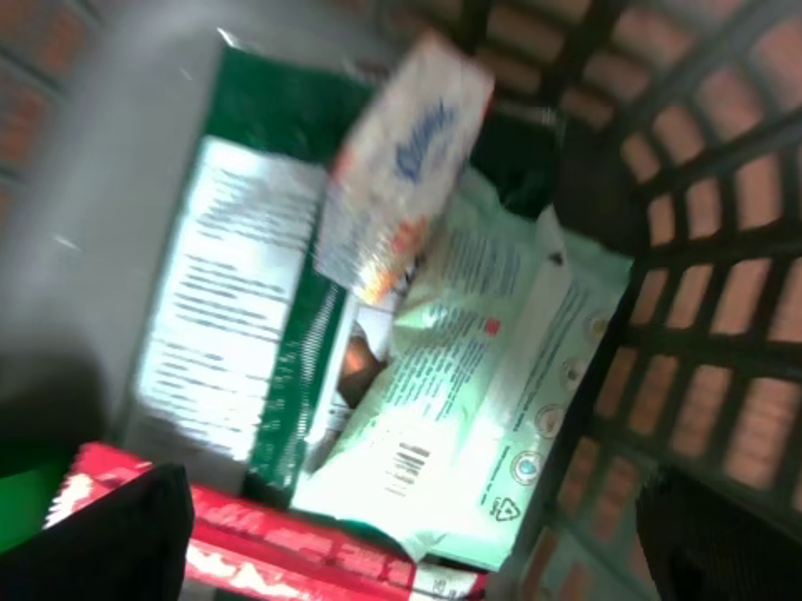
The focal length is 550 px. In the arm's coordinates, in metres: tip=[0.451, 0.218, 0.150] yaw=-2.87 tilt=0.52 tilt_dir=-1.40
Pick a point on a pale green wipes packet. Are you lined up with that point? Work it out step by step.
Pale green wipes packet: at (430, 473)
Spot straight below the gripper: (392, 415)
Gap right in the image ≈ 0.013 m
Gap up in the image ≈ -0.020 m
Image right, in the arm's axes = (cos(yaw), sin(yaw)) = (cos(-2.87), sin(-2.87)) = (-0.963, -0.268)
Image up, in the arm's axes = (-sin(yaw), cos(yaw)) = (0.268, -0.963)
Move = gap right × image right + gap up × image up = 0.013 × (-0.963, -0.268) + (-0.020) × (0.268, -0.963) = (-0.018, 0.016) m
Goal = tip + move = (0.451, 0.218) + (-0.018, 0.016) = (0.433, 0.234) m
Length of the move = √((-0.018)² + 0.016²) = 0.024 m
Lined up (within 0.02 m)? 0.024 ≥ 0.02, so no
